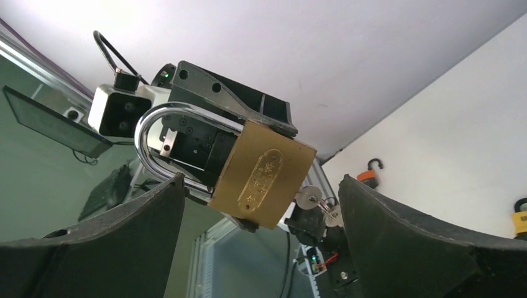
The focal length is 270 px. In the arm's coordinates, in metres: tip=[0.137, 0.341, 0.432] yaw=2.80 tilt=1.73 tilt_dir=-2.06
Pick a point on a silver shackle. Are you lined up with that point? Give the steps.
Silver shackle: at (178, 108)
Where the gripper would land if lowered vertically: below the picture
Offset right in the picture ≈ -0.020 m
Offset up in the picture ≈ 0.036 m
Picture right, in the arm's axes = (cos(yaw), sin(yaw)) = (cos(2.80), sin(2.80)) = (-0.942, 0.335)
Picture up, in the arm's axes = (-sin(yaw), cos(yaw)) = (-0.335, -0.942)
Move = offset right * picture right + offset up * picture up = -0.020 * (-0.942, 0.335) + 0.036 * (-0.335, -0.942) = (0.007, -0.041) m
Target = tip + move = (0.137, 0.341) + (0.007, -0.041) = (0.144, 0.300) m
Length of the move = sqrt(0.007^2 + (-0.041)^2) = 0.042 m
Lined up (within 0.02 m)? 0.042 >= 0.02, so no
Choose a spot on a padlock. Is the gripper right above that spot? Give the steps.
Padlock: at (270, 161)
Where the gripper would land if lowered vertically: below the picture
Offset right in the picture ≈ 0.000 m
Offset up in the picture ≈ 0.021 m
Picture right, in the arm's axes = (cos(yaw), sin(yaw)) = (cos(2.80), sin(2.80)) = (-0.942, 0.335)
Picture up, in the arm's axes = (-sin(yaw), cos(yaw)) = (-0.335, -0.942)
Move = offset right * picture right + offset up * picture up = 0.000 * (-0.942, 0.335) + 0.021 * (-0.335, -0.942) = (-0.007, -0.020) m
Target = tip + move = (0.137, 0.341) + (-0.007, -0.020) = (0.130, 0.321) m
Length of the move = sqrt((-0.007)^2 + (-0.020)^2) = 0.021 m
Lined up (within 0.02 m)? 0.021 >= 0.02, so no
